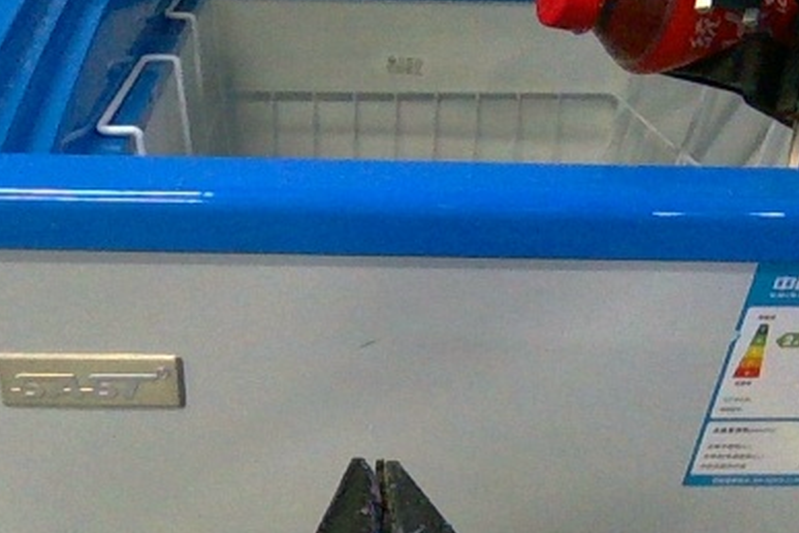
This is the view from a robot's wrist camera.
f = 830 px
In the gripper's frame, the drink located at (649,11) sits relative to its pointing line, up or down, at 1.6 cm up.
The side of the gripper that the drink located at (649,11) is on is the right.
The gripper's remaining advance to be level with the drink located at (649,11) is 24.3 cm.
